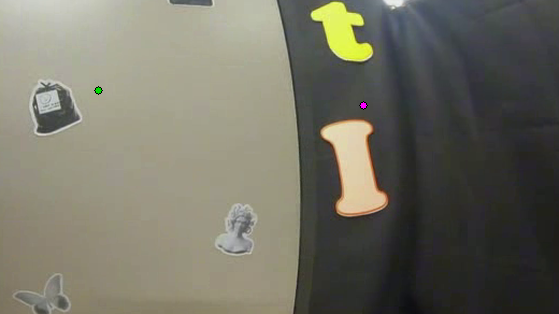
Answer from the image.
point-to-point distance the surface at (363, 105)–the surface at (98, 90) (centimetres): 90.3
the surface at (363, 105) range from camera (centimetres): 103.9
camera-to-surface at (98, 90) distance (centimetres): 24.3
